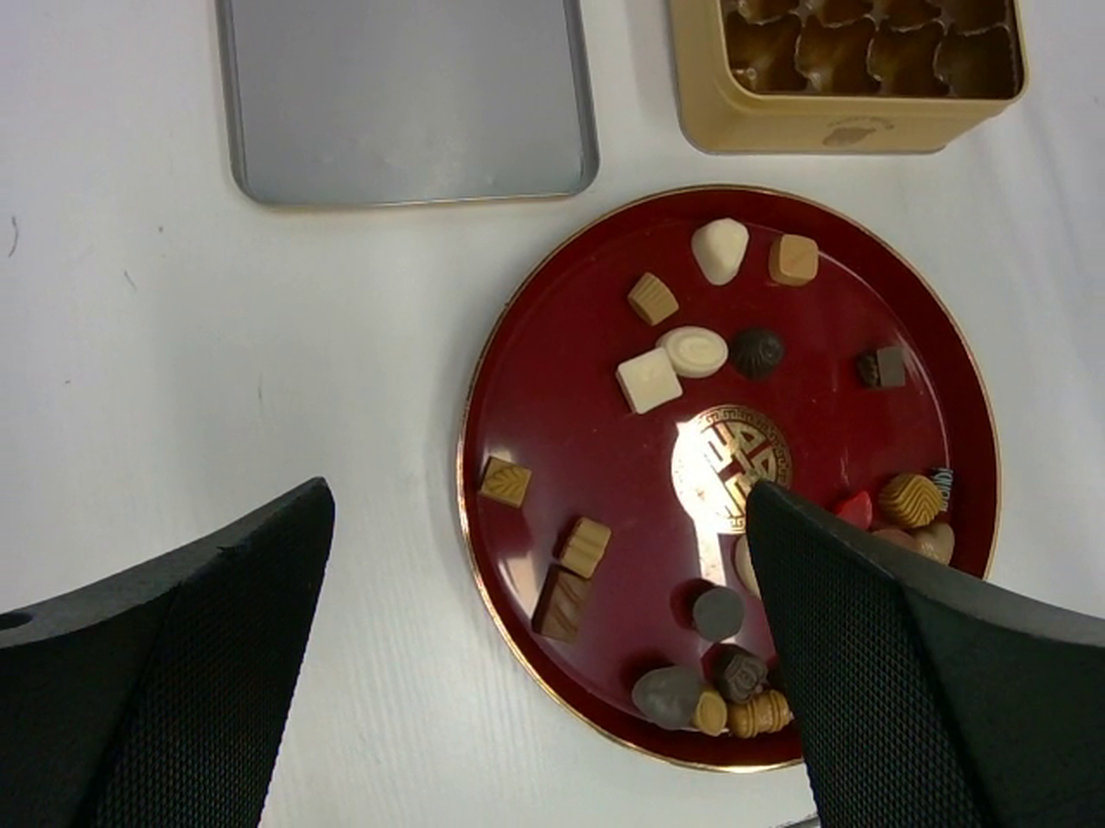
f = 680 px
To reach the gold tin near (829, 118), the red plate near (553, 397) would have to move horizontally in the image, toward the right.
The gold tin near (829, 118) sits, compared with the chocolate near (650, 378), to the right in the photo.
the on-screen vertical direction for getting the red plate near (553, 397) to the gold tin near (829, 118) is up
